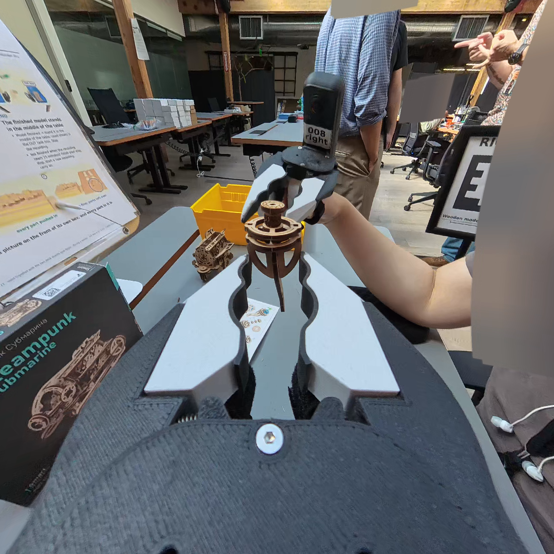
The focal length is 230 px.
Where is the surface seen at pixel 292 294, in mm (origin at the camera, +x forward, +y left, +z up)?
(502, -34, -37)

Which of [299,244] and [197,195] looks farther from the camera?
[197,195]

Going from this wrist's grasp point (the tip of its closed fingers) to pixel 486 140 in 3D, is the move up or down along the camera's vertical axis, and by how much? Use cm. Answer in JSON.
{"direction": "up", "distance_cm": 34.1}

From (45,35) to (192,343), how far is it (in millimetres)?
5941

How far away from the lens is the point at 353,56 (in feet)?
3.31

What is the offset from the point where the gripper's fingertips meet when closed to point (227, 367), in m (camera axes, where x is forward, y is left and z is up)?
(-0.083, 0.014, -0.041)

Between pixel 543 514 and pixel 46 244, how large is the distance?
25.83 inches

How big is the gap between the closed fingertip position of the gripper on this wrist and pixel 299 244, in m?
0.02

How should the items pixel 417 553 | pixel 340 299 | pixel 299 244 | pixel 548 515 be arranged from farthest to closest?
1. pixel 548 515
2. pixel 299 244
3. pixel 340 299
4. pixel 417 553

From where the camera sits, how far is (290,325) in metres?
0.43

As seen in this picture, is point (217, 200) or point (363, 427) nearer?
point (363, 427)

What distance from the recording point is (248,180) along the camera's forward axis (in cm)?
363.3

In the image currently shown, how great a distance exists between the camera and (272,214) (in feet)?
0.41

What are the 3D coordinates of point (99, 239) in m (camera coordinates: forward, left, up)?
(0.372, 0.284, 0.059)

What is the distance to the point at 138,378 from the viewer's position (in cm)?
6.7

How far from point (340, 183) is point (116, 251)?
116.6cm

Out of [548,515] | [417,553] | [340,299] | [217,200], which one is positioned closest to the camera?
[417,553]

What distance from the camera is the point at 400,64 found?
3.627ft

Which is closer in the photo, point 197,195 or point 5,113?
point 5,113

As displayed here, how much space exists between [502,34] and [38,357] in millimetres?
1970

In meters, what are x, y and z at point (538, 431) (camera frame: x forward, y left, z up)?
(0.266, -0.299, -0.176)

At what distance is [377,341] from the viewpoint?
7.7cm

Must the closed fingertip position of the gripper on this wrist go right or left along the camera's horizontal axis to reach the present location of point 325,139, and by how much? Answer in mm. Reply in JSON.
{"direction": "right", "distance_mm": 64}

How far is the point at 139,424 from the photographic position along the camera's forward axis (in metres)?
0.06

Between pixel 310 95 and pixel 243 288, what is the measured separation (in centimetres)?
26.8

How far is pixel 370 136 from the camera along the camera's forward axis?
114.4 centimetres

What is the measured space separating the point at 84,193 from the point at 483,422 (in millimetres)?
695
